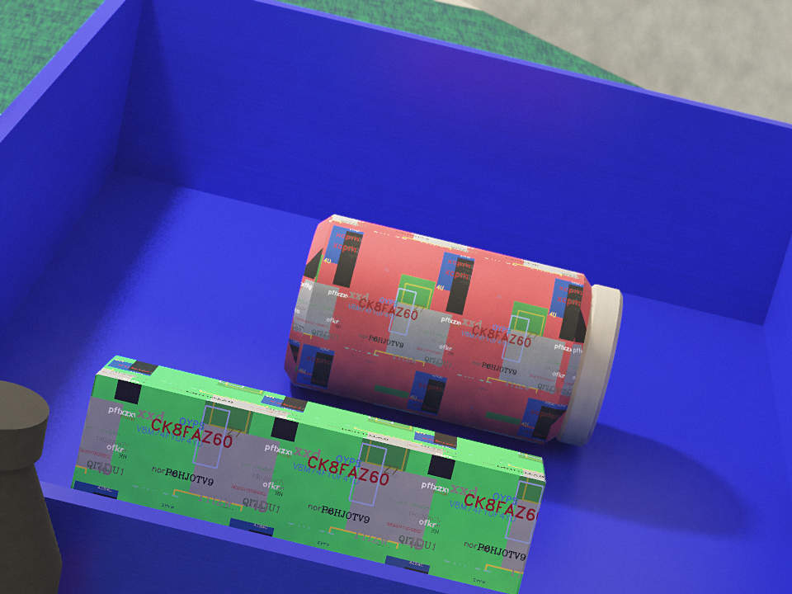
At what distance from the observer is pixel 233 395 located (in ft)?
2.64

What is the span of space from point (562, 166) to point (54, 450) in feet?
1.32

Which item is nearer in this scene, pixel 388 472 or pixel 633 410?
pixel 388 472

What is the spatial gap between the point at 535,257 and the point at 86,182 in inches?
10.25

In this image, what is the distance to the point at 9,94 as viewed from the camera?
409.3 centimetres

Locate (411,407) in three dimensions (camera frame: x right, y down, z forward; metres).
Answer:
(0.007, 0.051, 1.009)

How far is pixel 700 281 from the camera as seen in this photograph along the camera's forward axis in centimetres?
123.3

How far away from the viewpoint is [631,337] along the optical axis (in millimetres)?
1180

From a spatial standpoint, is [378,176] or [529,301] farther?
[378,176]

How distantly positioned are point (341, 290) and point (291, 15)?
264mm

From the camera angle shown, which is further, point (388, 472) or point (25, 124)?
point (25, 124)

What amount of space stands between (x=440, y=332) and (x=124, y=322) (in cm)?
16.9

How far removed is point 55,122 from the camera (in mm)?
1029

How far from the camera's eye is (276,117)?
1221mm

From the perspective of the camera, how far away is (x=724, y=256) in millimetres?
1226

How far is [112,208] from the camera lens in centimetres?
118.9

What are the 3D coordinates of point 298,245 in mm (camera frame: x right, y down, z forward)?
(-54, -28, 1198)
